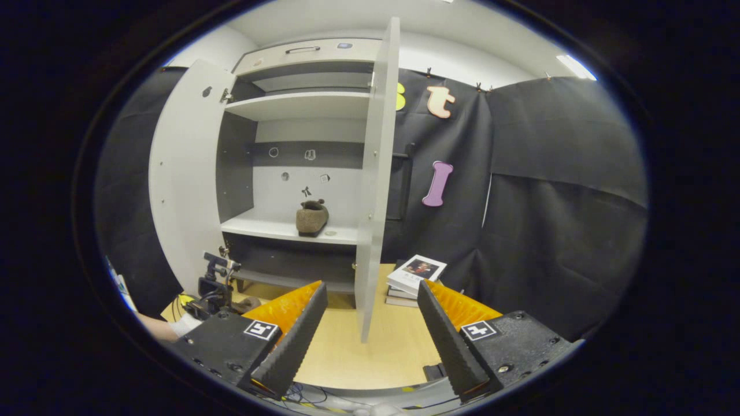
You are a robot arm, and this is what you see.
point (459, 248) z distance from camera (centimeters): 106.3
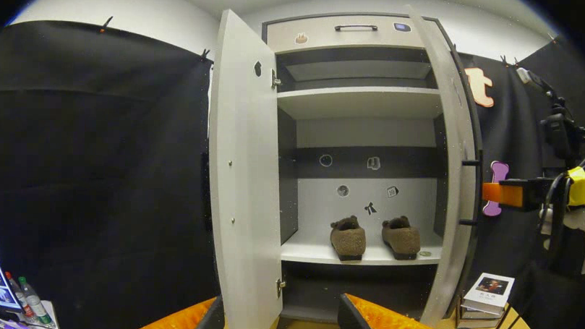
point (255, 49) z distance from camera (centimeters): 45.7
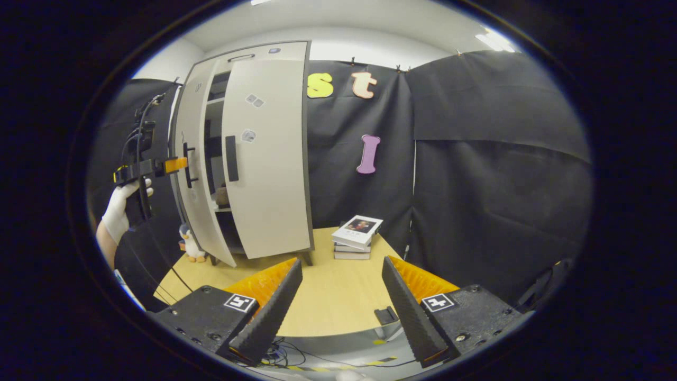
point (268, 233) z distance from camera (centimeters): 55.1
